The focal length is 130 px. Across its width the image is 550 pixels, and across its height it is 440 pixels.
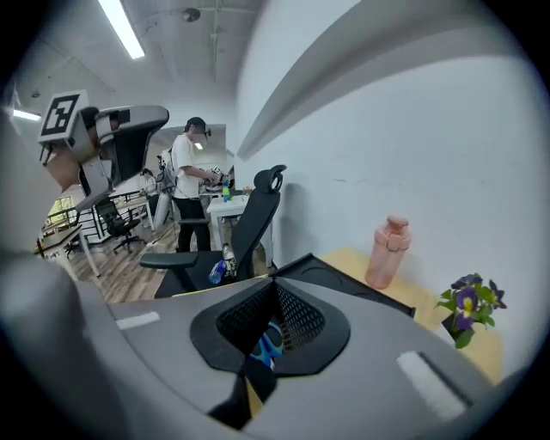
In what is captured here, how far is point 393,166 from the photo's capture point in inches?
11.32

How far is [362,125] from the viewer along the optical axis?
1.118 ft

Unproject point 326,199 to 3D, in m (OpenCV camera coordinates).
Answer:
(0.236, -0.074, 0.577)

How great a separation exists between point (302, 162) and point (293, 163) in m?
0.101

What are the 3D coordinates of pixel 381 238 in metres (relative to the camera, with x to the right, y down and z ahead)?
(0.226, 0.049, 0.231)

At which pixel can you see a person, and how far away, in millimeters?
(187, 171), 979 millimeters

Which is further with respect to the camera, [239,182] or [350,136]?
[239,182]

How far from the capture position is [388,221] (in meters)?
0.220

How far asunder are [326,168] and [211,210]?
91.3cm

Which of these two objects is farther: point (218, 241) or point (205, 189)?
point (205, 189)

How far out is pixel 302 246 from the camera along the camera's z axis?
84.4cm

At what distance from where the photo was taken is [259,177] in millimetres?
853

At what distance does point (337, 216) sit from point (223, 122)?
2658mm

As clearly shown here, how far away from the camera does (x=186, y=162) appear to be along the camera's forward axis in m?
0.935

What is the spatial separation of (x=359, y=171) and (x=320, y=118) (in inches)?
12.94

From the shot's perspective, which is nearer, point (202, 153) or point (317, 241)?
point (317, 241)

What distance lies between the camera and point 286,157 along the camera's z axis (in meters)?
0.869

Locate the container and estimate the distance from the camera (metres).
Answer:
[344, 279], 0.225 metres

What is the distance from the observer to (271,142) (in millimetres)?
1063

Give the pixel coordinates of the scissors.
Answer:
(268, 344)
